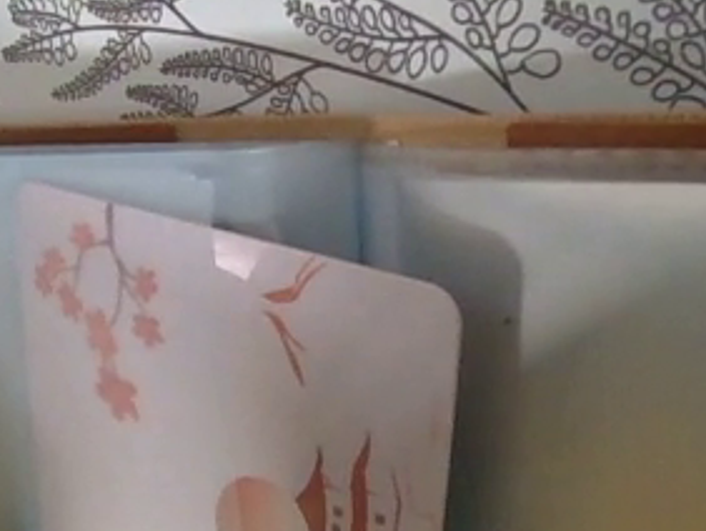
[request] Estimate depth: the spot at (171, 479). Answer in a sentence.
[reply] Its depth is about 10.0 centimetres.
[request] How far off is the spot at (627, 116) from whoever took this picture? Tell me briefly.
[reply] Somewhere near 8.0 centimetres.
[request] farther from camera: the spot at (241, 294) than the spot at (163, 68)? Write 1 for yes and 0 for no.
[reply] 0
[request] Let me know whether the spot at (662, 474) is farther from the camera than 3 centimetres. Write 1 for yes and 0 for no.
[reply] 1
[request] Find the depth of the spot at (234, 36). Tell me briefly.
[reply] 10.4 centimetres or so.
[request] I want to know how far the spot at (627, 116) is from the spot at (662, 474). Tell me briefly.
[reply] About 2.9 centimetres, straight-line.
